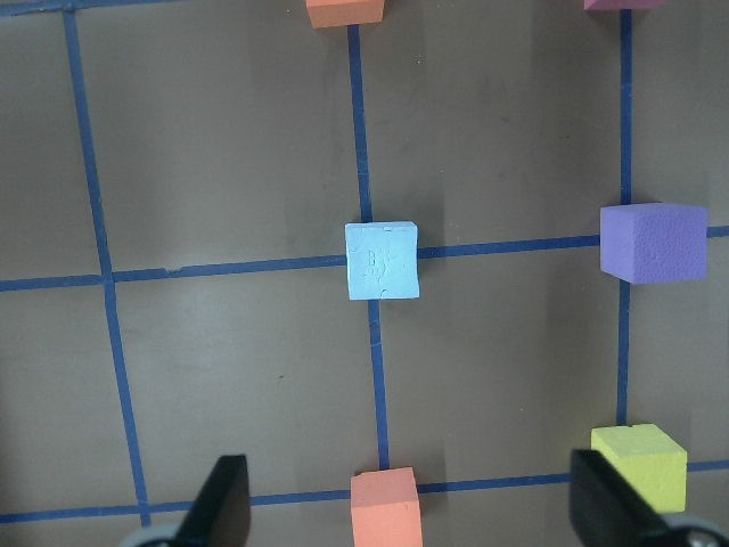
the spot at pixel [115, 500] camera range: 53.3 cm.
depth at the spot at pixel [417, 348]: 50.9 cm.
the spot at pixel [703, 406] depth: 52.3 cm.
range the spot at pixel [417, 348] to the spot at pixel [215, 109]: 28.5 cm.
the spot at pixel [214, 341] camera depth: 50.5 cm.
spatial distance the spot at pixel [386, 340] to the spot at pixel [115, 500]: 32.0 cm.
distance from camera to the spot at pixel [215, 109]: 46.6 cm.
